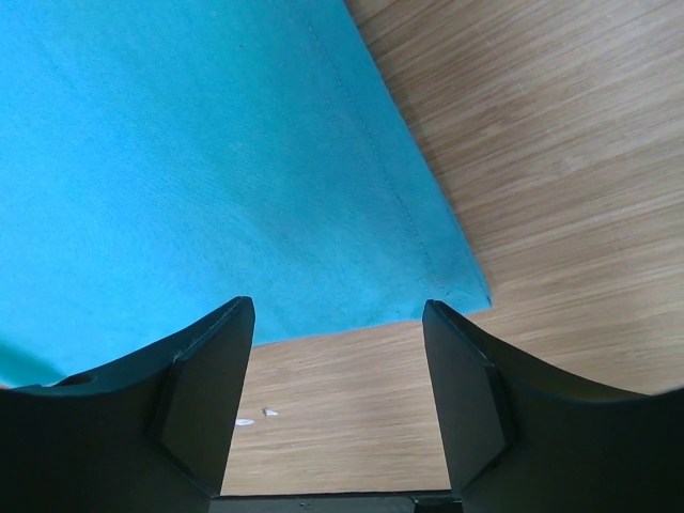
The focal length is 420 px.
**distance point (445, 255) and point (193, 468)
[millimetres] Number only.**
108

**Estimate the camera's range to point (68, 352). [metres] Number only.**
0.274

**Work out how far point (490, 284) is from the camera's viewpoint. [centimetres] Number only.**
16.3

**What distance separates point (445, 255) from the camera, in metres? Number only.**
0.158

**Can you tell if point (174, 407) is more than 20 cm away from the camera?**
no

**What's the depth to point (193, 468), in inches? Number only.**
3.7

